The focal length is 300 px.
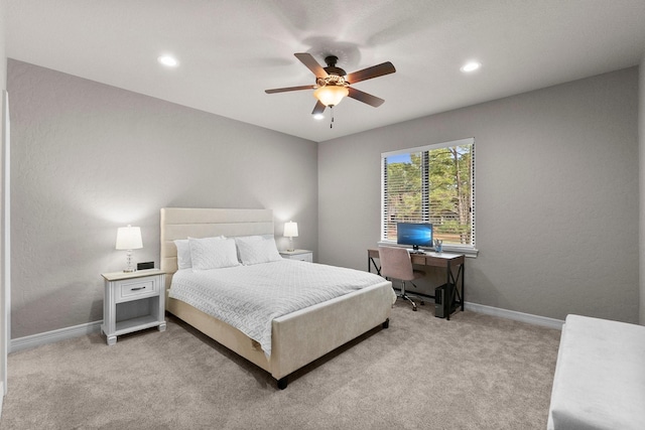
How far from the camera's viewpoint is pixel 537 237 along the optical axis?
3.49 meters

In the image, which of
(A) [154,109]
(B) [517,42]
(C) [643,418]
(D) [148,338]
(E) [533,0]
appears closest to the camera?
(C) [643,418]

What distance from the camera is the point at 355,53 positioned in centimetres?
268

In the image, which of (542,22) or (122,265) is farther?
(122,265)

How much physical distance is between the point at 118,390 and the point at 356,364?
1814 mm

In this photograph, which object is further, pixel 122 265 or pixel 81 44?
pixel 122 265

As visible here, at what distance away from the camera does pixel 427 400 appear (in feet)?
6.76

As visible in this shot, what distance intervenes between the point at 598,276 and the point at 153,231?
5.04 metres

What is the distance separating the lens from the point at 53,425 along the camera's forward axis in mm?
1801

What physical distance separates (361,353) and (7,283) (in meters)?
3.01

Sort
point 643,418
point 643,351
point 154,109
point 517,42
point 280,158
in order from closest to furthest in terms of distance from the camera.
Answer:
point 643,418 < point 643,351 < point 517,42 < point 154,109 < point 280,158

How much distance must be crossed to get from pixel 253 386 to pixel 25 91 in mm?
3453

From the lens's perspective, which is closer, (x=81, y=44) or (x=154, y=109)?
(x=81, y=44)

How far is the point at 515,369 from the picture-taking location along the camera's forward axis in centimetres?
247

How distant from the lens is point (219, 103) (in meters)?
3.88

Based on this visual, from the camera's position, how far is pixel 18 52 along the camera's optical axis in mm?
2670

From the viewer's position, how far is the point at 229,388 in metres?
2.20

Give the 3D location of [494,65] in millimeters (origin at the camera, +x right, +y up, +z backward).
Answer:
(1670, 1450, -2895)

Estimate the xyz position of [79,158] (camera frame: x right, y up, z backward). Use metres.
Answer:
(-2.58, 0.60, -3.16)

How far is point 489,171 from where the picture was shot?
3873 millimetres

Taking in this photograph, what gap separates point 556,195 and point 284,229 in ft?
12.3

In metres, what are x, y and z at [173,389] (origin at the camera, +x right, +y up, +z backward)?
(-1.09, -1.28, -2.19)

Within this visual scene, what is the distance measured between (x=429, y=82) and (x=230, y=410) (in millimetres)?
3520
